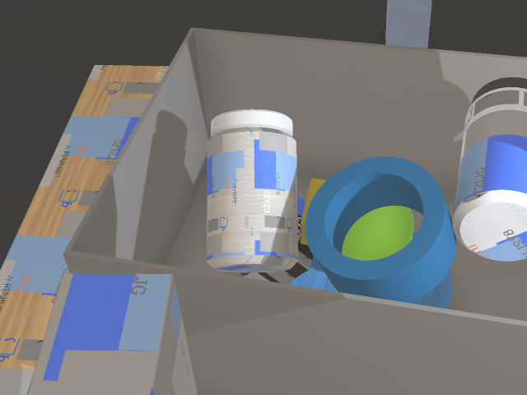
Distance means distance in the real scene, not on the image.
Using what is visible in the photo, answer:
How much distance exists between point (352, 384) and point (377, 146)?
0.977 ft

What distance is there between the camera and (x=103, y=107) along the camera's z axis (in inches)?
39.57

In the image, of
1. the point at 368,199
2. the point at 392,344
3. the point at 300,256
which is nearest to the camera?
the point at 392,344

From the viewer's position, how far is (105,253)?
663mm

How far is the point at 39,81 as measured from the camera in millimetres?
2602

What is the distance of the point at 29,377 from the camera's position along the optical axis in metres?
0.729

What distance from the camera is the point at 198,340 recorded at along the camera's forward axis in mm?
630

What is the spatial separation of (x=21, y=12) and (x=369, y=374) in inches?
102.16

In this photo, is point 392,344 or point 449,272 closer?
point 392,344

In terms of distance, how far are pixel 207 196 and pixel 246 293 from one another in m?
0.135

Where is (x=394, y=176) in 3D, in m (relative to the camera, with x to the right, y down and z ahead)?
(0.100, -0.016, 0.640)

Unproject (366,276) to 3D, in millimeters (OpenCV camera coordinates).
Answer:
(74, 56, 599)

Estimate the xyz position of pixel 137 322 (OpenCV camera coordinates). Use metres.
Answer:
(-0.061, 0.061, 0.406)

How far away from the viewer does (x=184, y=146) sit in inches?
32.28

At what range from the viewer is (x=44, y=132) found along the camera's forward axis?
2.415m

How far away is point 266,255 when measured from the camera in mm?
652

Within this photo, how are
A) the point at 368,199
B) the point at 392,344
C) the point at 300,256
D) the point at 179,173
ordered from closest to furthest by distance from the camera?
1. the point at 392,344
2. the point at 368,199
3. the point at 300,256
4. the point at 179,173

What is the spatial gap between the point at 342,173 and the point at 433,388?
0.177 m

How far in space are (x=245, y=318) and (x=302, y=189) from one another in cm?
29.9

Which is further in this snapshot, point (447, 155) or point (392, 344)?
point (447, 155)

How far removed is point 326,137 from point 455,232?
0.248m

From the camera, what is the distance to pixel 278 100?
835 millimetres

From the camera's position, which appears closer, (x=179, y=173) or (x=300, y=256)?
(x=300, y=256)
